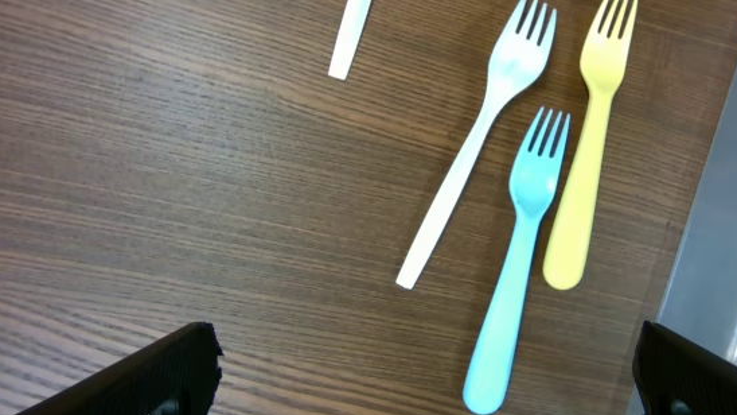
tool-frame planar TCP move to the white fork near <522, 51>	5 centimetres right / 4 centimetres up
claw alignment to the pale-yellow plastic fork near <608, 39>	10 centimetres right / 4 centimetres up
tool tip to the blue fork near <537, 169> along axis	14 centimetres
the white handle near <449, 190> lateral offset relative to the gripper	1 centimetre right
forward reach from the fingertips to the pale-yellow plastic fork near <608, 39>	17 centimetres
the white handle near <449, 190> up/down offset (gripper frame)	3 centimetres down
